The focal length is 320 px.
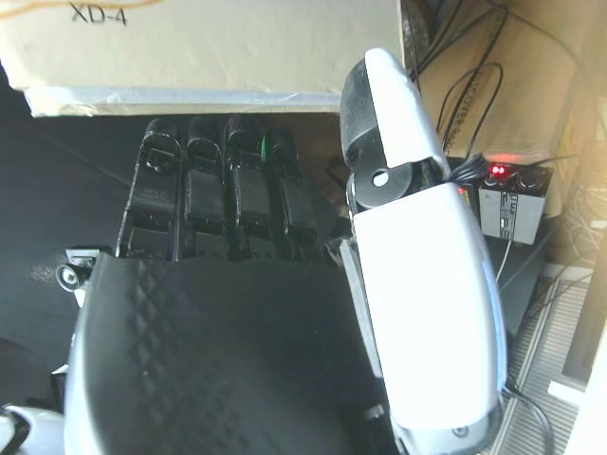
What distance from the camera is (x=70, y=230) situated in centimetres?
52.5

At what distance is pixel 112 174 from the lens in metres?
0.553

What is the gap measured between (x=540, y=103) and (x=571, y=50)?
10.6cm

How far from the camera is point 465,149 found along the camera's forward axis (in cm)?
53.3

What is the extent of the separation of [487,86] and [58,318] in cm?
84.6

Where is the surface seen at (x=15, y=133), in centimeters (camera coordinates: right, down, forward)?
(-45.2, -17.9, 45.7)

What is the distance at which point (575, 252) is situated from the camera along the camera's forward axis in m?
1.671

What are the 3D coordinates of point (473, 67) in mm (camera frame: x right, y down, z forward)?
(294, -337, 566)

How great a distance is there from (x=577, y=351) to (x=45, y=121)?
1082 mm

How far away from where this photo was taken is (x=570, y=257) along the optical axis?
5.768 feet

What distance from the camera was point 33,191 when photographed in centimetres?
48.5

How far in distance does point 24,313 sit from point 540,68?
931 millimetres

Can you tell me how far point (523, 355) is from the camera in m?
1.958

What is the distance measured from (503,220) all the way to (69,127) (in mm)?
757

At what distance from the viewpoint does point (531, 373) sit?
1.873 meters

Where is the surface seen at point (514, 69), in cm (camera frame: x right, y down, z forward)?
(33.7, -30.5, 51.4)

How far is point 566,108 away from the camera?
465 millimetres

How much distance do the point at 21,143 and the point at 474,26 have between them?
0.826 m
